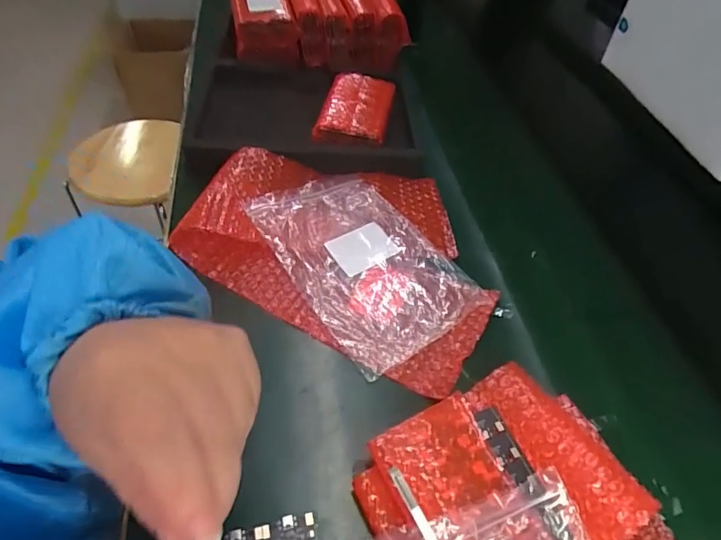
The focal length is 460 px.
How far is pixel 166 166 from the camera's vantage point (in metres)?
1.182

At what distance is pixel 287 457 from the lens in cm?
35.6

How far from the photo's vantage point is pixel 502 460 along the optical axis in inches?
14.11

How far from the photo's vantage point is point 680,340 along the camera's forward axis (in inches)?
43.76

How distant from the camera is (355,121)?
59.0 centimetres

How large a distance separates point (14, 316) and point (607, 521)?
0.379 m

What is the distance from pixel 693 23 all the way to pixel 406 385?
36.4 cm

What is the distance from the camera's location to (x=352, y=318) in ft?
1.462

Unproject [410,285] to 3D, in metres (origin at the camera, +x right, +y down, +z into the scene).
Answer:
(0.051, 0.016, 0.470)

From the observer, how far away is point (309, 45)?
765mm

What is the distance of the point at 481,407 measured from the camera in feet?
1.291

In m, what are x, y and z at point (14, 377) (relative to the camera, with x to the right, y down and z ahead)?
(-0.143, 0.045, 0.191)

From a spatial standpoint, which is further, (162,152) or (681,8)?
(162,152)

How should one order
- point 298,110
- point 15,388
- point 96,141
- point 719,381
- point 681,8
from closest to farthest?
point 15,388 → point 681,8 → point 298,110 → point 719,381 → point 96,141

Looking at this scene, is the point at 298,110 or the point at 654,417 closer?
the point at 298,110

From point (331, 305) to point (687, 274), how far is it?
1010mm

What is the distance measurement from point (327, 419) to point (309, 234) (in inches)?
8.00

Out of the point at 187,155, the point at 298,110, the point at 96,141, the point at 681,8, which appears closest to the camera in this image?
the point at 681,8

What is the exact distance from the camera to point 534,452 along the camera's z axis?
0.364 m

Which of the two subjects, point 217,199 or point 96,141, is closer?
point 217,199

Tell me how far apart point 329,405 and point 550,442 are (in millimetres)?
178

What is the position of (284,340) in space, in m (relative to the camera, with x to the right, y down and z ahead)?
(-0.070, 0.065, 0.426)

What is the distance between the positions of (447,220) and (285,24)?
16.68 inches
